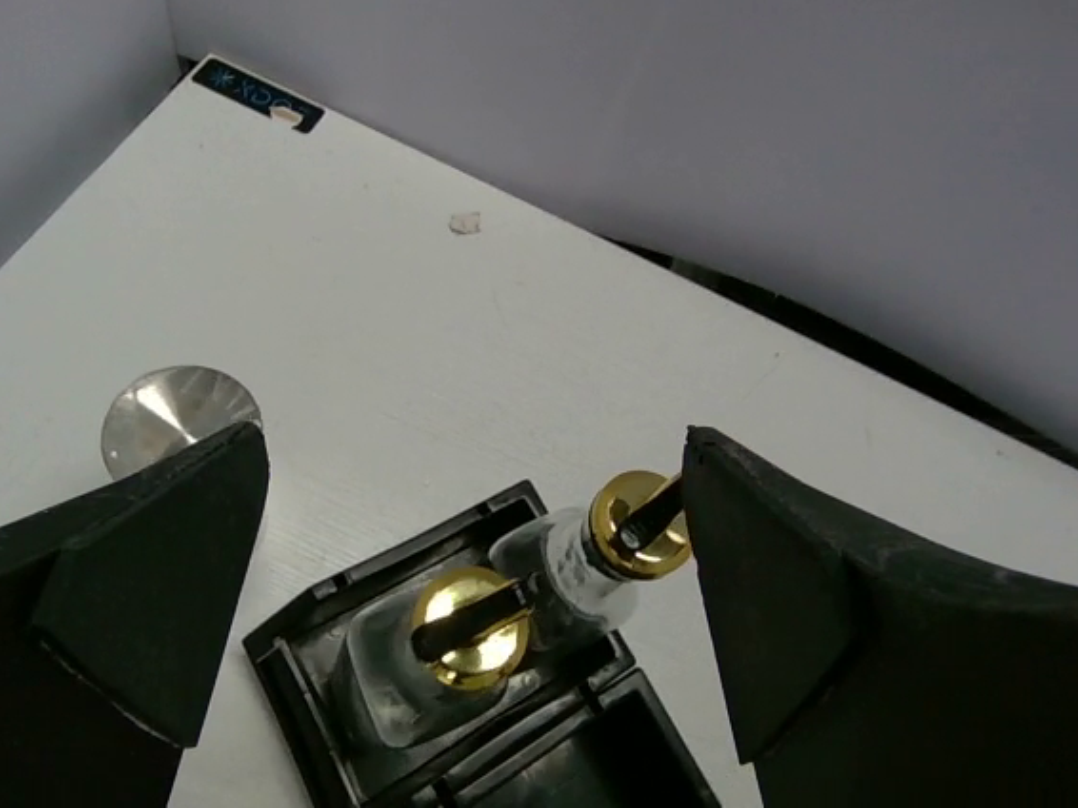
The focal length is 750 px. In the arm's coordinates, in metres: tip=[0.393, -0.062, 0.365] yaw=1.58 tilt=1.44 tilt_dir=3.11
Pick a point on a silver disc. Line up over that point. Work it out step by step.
Silver disc: pixel (181, 420)
Where the gripper would land: (365, 616)
Offset right in the picture ≈ -0.087 m
Offset up in the picture ≈ 0.087 m
Picture right, in the arm's axes = (cos(yaw), sin(yaw)) = (cos(1.58), sin(1.58)) = (-0.009, 1.000)
Picture up, in the arm's axes = (-sin(yaw), cos(yaw)) = (-1.000, -0.009)
Move = offset right · picture right + offset up · picture up = -0.087 · (-0.009, 1.000) + 0.087 · (-1.000, -0.009) = (-0.086, -0.088) m
Target = tip + move = (0.393, -0.062) + (-0.086, -0.088) = (0.307, -0.150) m
Distance to move = √((-0.086)² + (-0.088)²) = 0.123 m
Already lined up (within 0.02 m)? 0.123 ≥ 0.02, so no
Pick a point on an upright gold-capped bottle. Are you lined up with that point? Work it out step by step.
Upright gold-capped bottle: pixel (469, 622)
Where the gripper would land: (365, 616)
Offset right in the picture ≈ 0.016 m
Offset up in the picture ≈ -0.021 m
Picture right, in the arm's axes = (cos(yaw), sin(yaw)) = (cos(1.58), sin(1.58)) = (-0.009, 1.000)
Picture up, in the arm's axes = (-sin(yaw), cos(yaw)) = (-1.000, -0.009)
Move = offset right · picture right + offset up · picture up = 0.016 · (-0.009, 1.000) + (-0.021) · (-1.000, -0.009) = (0.021, 0.016) m
Target = tip + move = (0.393, -0.062) + (0.021, 0.016) = (0.414, -0.046) m
Distance to move = √(0.021² + 0.016²) = 0.026 m
Lined up (within 0.02 m)? 0.026 ≥ 0.02, so no
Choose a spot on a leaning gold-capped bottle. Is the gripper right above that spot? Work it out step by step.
Leaning gold-capped bottle: pixel (638, 528)
Where the gripper would land: (365, 616)
Offset right in the picture ≈ 0.065 m
Offset up in the picture ≈ 0.007 m
Picture right, in the arm's axes = (cos(yaw), sin(yaw)) = (cos(1.58), sin(1.58)) = (-0.009, 1.000)
Picture up, in the arm's axes = (-sin(yaw), cos(yaw)) = (-1.000, -0.009)
Move = offset right · picture right + offset up · picture up = 0.065 · (-0.009, 1.000) + 0.007 · (-1.000, -0.009) = (-0.008, 0.065) m
Target = tip + move = (0.393, -0.062) + (-0.008, 0.065) = (0.385, 0.003) m
Distance to move = √((-0.008)² + 0.065²) = 0.065 m
Lined up (within 0.02 m)? 0.065 ≥ 0.02, so no
